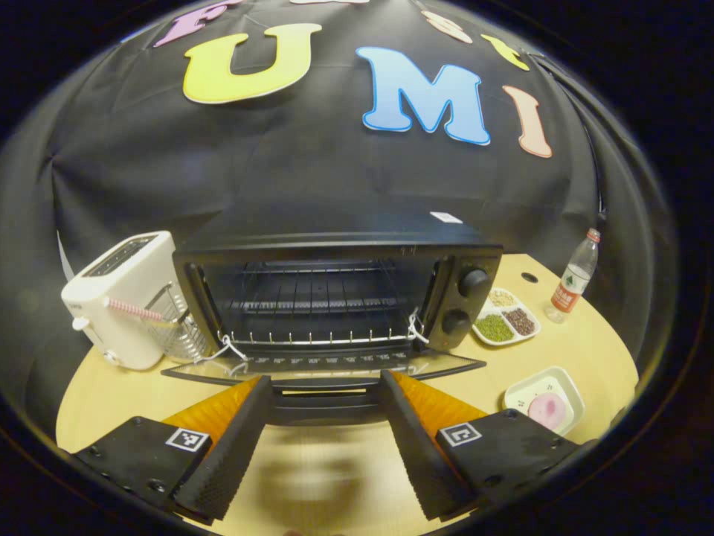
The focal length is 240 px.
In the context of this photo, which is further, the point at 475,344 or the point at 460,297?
the point at 475,344

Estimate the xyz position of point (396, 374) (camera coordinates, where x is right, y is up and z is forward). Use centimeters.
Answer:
(2.9, -8.1, 14.6)

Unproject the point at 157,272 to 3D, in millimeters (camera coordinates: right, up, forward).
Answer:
(-324, -6, 288)

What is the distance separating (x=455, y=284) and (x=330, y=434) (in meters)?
0.239

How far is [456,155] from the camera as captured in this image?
0.489 meters

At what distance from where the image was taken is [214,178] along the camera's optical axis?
0.416 metres

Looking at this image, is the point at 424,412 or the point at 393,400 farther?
the point at 393,400

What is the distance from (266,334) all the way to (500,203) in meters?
0.698

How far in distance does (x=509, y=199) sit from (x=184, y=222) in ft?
2.920

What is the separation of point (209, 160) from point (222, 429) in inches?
21.23

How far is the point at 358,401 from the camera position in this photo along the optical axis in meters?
0.139

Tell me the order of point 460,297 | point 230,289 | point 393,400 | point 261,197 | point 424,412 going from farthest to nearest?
point 261,197
point 230,289
point 460,297
point 393,400
point 424,412

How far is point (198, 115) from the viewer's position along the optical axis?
1.058 feet

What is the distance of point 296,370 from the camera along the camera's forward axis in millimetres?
277

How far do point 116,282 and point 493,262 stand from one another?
0.464 m

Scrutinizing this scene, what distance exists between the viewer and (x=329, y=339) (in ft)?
1.061

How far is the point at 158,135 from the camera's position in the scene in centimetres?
31.1

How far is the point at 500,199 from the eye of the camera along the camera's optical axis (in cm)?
57.2

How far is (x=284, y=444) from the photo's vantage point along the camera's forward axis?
0.188 m

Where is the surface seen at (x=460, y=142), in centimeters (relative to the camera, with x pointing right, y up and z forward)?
(27.0, 34.6, 47.0)

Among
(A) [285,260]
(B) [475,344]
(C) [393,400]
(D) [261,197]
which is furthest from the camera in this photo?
(D) [261,197]

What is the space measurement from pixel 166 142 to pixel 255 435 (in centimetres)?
61.3
